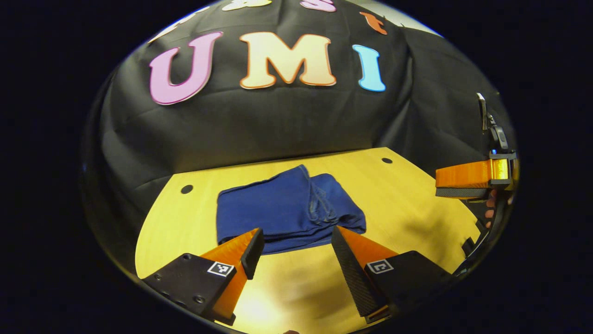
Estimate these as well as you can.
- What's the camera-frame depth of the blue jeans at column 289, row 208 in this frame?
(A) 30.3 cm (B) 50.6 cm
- (A) 30.3 cm
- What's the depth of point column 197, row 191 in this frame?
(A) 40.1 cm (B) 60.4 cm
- (A) 40.1 cm
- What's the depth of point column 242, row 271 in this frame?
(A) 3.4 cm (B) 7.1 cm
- (B) 7.1 cm
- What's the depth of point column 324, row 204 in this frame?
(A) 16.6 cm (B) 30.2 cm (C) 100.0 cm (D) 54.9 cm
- (B) 30.2 cm
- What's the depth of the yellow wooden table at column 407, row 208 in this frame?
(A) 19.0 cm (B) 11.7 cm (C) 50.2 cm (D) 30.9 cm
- (D) 30.9 cm
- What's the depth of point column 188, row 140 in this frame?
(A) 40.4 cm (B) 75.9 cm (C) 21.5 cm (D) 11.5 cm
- (A) 40.4 cm
